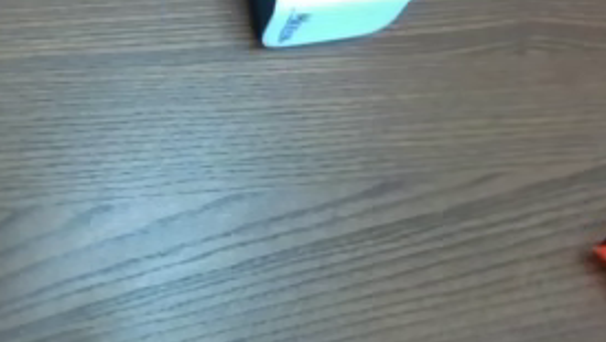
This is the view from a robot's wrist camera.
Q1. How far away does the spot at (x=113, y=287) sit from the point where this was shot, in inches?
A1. About 15.7 inches from the camera.

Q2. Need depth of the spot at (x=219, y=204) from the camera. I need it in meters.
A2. 0.430 meters, roughly.

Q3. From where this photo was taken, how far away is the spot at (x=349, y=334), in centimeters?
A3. 44.6 centimeters, roughly.

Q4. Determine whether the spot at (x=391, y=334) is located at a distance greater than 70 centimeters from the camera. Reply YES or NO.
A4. NO

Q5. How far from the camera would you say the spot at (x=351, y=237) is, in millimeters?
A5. 457 millimeters or so.

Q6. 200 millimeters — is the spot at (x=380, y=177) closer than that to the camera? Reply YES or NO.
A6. NO

